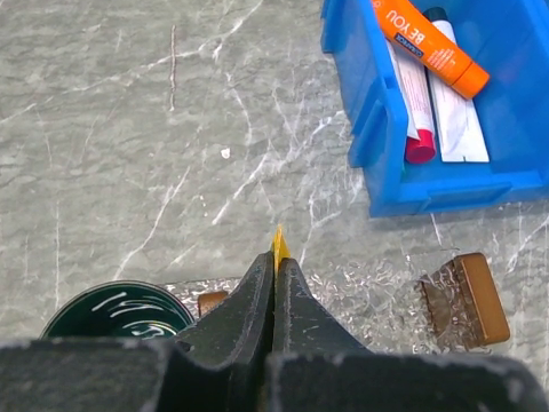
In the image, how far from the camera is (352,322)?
13.74 inches

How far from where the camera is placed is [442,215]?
396 mm

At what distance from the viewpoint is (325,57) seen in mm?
461

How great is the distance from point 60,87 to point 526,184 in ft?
1.37

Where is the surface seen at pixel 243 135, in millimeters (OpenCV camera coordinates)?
(-28, -64, 414)

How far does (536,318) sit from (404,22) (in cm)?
28.6

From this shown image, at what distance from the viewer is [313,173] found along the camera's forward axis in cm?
40.4

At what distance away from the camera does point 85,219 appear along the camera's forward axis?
0.37 metres

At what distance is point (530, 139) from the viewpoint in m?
0.36

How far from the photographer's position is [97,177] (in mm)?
386

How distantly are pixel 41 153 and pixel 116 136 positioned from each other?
62 mm

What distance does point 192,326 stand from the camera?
89 millimetres

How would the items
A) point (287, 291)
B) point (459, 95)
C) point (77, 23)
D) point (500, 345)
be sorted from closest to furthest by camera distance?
point (287, 291)
point (500, 345)
point (459, 95)
point (77, 23)

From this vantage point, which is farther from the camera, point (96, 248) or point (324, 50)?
point (324, 50)

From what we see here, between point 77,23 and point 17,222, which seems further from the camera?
point 77,23

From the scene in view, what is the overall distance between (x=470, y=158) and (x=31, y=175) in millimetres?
389

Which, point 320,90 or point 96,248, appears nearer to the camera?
point 96,248

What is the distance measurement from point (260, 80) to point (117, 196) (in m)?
0.17

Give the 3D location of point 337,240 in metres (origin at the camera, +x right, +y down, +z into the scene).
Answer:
(0.054, 0.030, 0.378)

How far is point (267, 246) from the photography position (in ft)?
1.22

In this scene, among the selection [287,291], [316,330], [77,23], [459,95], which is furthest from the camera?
[77,23]

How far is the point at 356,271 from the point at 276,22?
0.915ft

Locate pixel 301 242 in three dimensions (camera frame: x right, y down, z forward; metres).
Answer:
(0.023, 0.030, 0.376)
